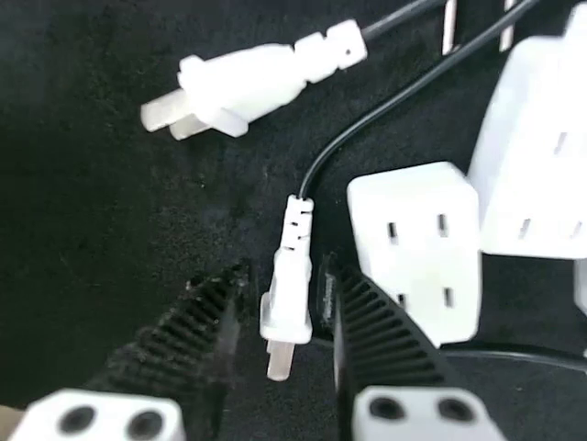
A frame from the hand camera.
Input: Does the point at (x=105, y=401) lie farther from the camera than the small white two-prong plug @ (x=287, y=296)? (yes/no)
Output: no
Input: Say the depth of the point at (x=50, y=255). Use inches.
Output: 5.3 in
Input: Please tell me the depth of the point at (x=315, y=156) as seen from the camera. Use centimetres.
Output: 11.4 cm
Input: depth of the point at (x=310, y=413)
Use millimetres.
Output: 157 mm
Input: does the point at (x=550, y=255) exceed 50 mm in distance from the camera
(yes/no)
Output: yes
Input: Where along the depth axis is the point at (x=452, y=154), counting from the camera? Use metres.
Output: 0.112 m
